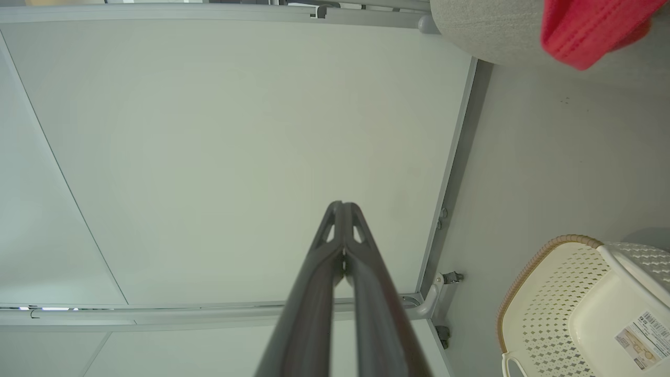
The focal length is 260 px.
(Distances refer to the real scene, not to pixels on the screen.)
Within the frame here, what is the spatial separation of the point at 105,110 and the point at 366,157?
2.406 ft

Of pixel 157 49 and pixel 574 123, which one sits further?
pixel 157 49

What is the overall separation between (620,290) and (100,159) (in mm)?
1224

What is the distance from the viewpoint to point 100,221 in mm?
839

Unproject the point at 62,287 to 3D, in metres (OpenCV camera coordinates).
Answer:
(-1.033, 0.381, 0.925)

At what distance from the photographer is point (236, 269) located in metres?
0.968

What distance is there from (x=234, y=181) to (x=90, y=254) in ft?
1.961

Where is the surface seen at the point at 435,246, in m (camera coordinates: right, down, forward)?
(0.411, 0.239, 1.034)

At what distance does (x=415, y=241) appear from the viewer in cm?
94.6

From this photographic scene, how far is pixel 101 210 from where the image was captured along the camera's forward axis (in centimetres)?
82.0

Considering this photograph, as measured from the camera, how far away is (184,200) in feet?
2.672

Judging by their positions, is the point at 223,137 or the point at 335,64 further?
the point at 223,137

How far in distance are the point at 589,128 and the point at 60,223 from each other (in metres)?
1.413

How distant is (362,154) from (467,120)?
0.322 meters

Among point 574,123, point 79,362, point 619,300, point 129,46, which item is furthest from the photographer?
point 79,362

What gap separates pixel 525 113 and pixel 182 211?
1.009 meters

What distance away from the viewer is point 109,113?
26.63 inches

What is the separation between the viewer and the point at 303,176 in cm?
79.9

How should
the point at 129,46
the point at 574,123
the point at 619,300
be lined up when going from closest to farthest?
the point at 619,300
the point at 574,123
the point at 129,46

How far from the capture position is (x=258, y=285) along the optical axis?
101.3 cm

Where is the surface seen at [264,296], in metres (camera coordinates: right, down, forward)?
(-0.282, 0.442, 1.044)

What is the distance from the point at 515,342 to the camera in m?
0.455

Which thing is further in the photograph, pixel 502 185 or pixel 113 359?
pixel 113 359
